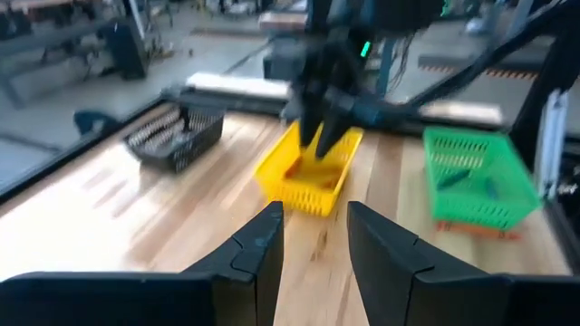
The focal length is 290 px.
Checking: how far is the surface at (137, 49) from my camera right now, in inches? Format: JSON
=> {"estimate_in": 126.2}
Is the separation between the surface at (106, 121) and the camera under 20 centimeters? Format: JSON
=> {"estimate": false}
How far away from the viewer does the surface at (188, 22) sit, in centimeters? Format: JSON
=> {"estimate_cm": 524.1}
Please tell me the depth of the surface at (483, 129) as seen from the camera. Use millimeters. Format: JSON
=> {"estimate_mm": 532}
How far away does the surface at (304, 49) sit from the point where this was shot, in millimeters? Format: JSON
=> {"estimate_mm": 275}
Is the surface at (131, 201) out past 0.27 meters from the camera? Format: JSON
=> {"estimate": true}
